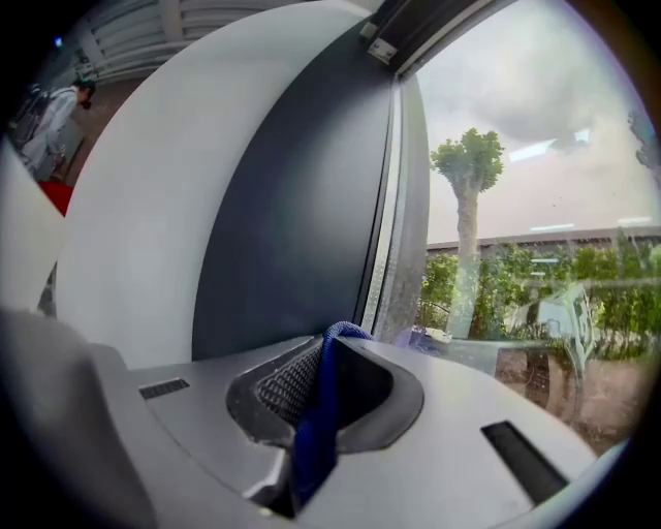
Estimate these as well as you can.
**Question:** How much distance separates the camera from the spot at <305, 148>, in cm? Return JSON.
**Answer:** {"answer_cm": 10.2}

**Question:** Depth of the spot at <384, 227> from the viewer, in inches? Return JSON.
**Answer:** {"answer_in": 5.1}

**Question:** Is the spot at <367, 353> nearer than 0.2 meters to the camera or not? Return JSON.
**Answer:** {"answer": true}

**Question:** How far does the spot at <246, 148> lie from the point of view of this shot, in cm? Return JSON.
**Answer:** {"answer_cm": 8.6}

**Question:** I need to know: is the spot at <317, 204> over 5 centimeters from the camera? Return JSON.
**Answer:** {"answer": true}

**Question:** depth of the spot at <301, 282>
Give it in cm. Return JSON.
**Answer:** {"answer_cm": 10.5}

